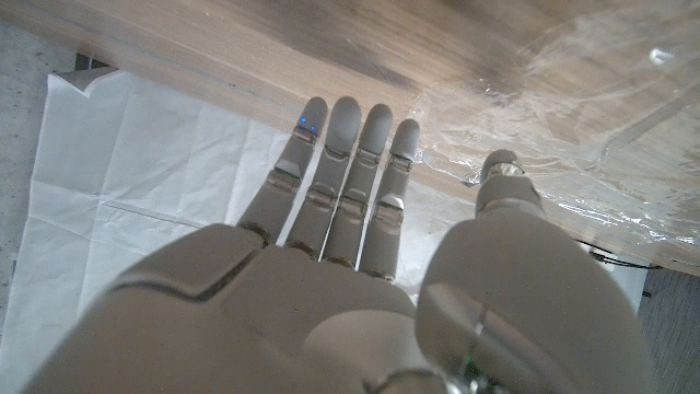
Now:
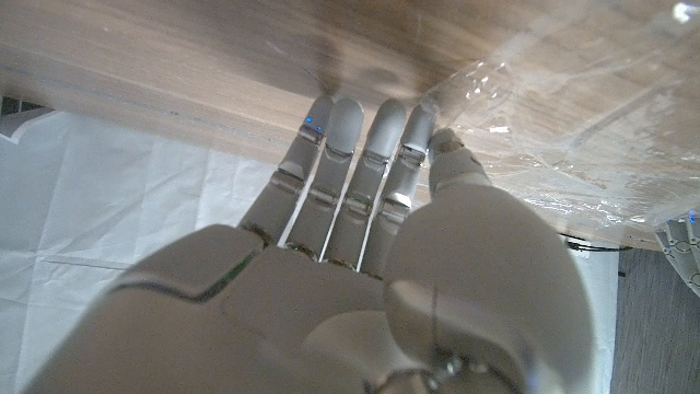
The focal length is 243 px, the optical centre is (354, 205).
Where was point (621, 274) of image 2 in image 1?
[646, 294]
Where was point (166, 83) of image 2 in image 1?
[238, 60]
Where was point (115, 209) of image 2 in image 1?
[164, 166]
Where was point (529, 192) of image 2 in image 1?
[565, 196]
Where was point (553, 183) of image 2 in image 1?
[587, 190]
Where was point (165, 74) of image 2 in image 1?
[241, 53]
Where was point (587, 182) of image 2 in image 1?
[624, 192]
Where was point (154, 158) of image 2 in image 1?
[201, 122]
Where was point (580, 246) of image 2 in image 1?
[605, 258]
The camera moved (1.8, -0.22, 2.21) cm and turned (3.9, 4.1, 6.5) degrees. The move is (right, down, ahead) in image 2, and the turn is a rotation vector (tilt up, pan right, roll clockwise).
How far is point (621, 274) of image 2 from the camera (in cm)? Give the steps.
Same point in image 1: (646, 294)
Lens distortion: small, but non-square pixels can throw off triangulation
Depth by eye ≈ 142.0 cm
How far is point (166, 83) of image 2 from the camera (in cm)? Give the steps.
Same point in image 1: (238, 60)
Lens distortion: small, but non-square pixels can throw off triangulation
Depth by eye ≈ 19.1 cm
